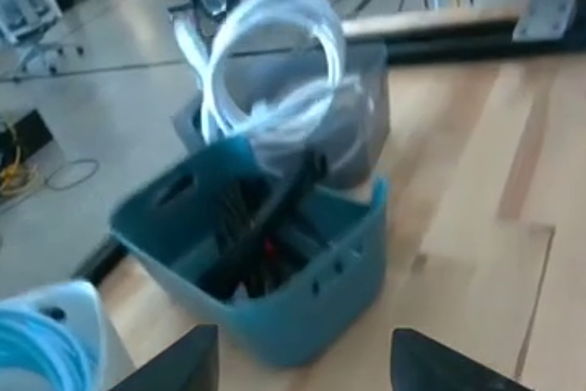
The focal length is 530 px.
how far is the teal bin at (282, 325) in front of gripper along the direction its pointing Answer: 7.5 in.
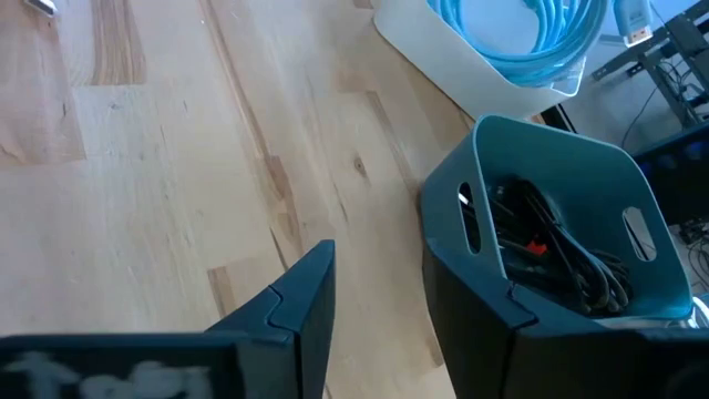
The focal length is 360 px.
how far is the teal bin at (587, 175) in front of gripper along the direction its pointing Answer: 8.8 in.
